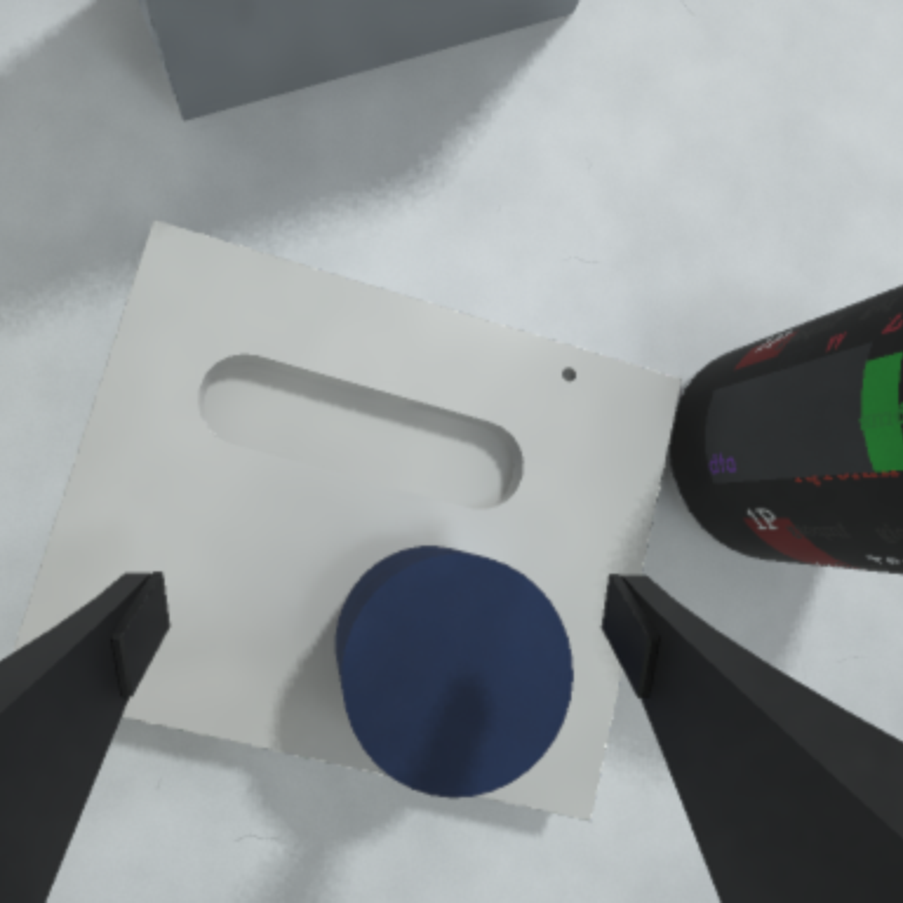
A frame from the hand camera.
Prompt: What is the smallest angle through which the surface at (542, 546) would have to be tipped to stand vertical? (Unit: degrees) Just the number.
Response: 90

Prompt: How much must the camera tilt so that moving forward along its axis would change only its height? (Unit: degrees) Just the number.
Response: 14

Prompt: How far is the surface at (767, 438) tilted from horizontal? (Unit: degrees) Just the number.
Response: 90

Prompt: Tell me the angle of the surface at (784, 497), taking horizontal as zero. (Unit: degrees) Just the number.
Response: 90

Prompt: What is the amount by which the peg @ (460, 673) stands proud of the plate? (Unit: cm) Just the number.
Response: 3.7

